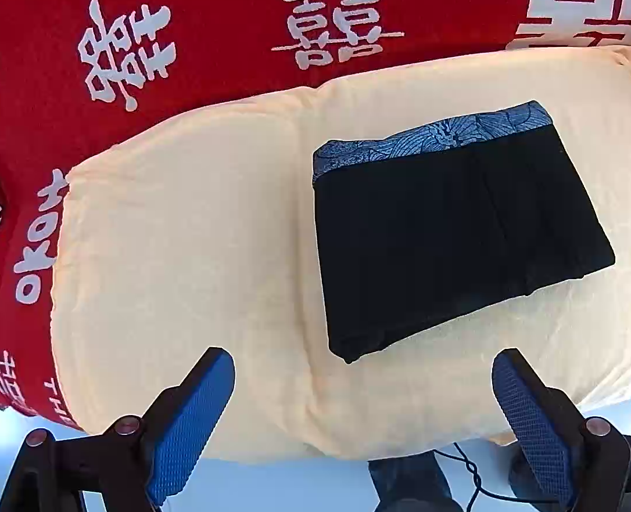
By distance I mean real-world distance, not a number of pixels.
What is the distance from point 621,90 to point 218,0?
2.050 feet

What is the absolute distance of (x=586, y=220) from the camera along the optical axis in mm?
263

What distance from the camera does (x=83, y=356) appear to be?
1.474 ft

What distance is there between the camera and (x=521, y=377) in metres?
0.09

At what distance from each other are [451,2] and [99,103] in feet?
1.90

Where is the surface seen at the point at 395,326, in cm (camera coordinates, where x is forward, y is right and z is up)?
(29.2, 6.7, -5.9)

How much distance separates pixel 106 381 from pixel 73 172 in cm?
42.1

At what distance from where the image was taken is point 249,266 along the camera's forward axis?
433mm

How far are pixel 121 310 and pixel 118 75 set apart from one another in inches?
14.30

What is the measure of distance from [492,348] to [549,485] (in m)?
0.29

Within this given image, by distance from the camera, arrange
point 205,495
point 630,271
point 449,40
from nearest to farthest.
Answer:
point 630,271, point 449,40, point 205,495

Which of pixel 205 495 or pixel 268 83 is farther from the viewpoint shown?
pixel 205 495

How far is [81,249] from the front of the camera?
51.3 cm

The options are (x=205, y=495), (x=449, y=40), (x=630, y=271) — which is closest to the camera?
(x=630, y=271)

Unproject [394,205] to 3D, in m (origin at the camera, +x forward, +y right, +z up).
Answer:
(0.318, 0.071, 0.046)

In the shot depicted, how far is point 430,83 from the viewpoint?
1.473ft

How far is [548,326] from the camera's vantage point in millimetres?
312

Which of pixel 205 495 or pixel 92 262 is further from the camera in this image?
pixel 205 495

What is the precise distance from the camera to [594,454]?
54mm

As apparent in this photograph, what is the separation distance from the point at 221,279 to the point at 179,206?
0.14 metres

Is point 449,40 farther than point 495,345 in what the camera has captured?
Yes

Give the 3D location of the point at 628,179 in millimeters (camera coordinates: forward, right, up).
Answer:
(325, 398, 100)

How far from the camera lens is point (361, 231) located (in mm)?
317
